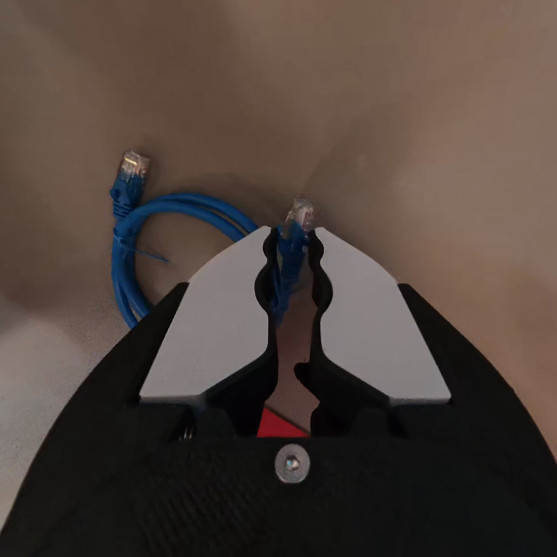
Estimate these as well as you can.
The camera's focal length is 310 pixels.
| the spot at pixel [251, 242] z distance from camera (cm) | 11 |
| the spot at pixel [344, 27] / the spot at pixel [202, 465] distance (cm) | 16 |
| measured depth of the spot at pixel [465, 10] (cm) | 10 |
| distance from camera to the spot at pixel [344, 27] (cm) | 12 |
